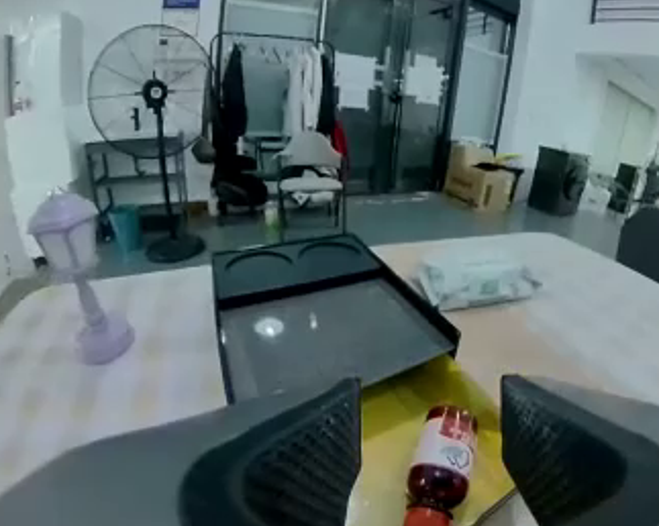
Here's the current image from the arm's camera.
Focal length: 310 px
Work out how far the point at (376, 478) is from the bottle at (431, 461).
Answer:
Close to 64 mm.
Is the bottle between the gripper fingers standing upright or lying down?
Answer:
The bottle is lying down.
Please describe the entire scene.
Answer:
The view looks past two dark gripper fingers to a table covered with a pale checked cloth, on which there are a dark tray, a purple lamp-post-shaped ornament, a soft plastic packet and a bottle of red contents on a yellow surface. Behind the table are a large standing fan, a rack of hanging clothes, a chair and cardboard boxes near dark-framed glass doors.
How far do you reckon the spot at pixel (245, 104) is from the spot at pixel (576, 319)?
Answer:
Approximately 3039 mm.
How far into the scene is the point at (376, 478), counting from the camera?
Answer:
Approximately 243 mm.
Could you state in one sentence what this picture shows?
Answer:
The picture shows a gripper above a table holding a dark tray, a red bottle and a few other items, in a bright indoor room.
